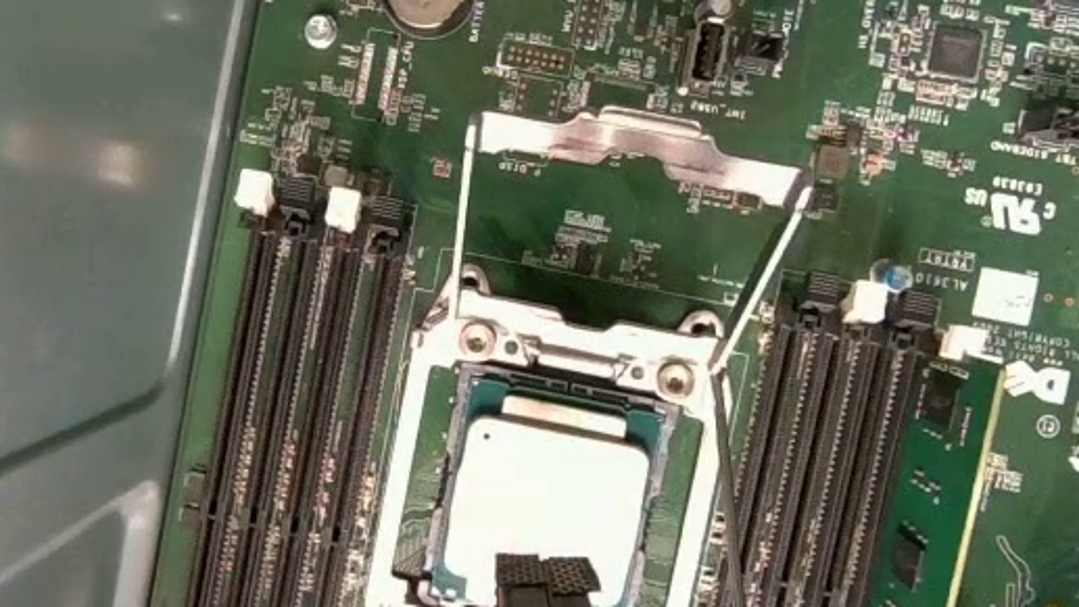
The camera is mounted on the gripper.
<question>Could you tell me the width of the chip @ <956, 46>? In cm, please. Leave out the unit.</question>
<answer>1.1</answer>
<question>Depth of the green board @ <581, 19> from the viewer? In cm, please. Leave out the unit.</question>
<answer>19.3</answer>
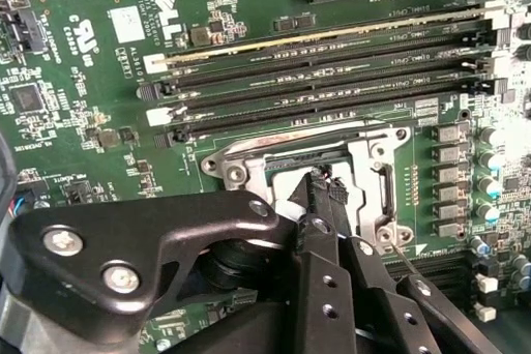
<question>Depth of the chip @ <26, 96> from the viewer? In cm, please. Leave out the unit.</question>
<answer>18.1</answer>
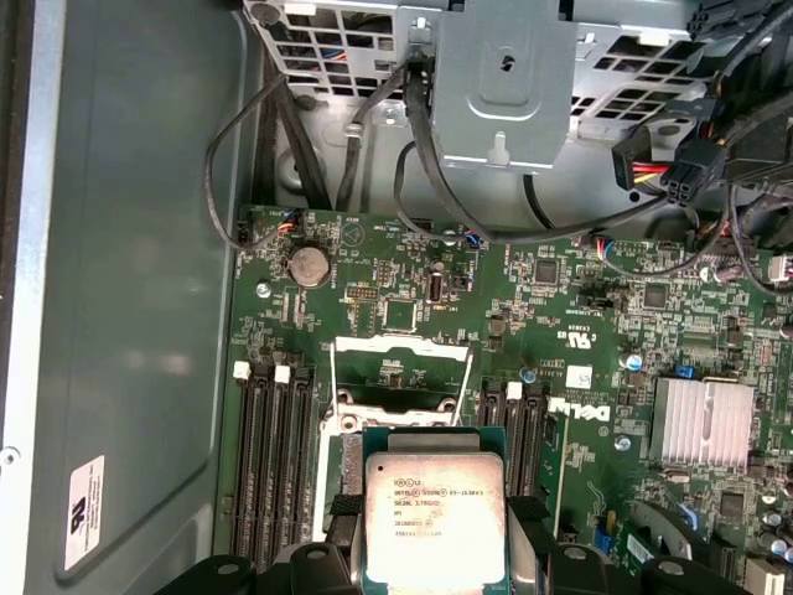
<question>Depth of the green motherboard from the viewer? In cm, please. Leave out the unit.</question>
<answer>25.6</answer>
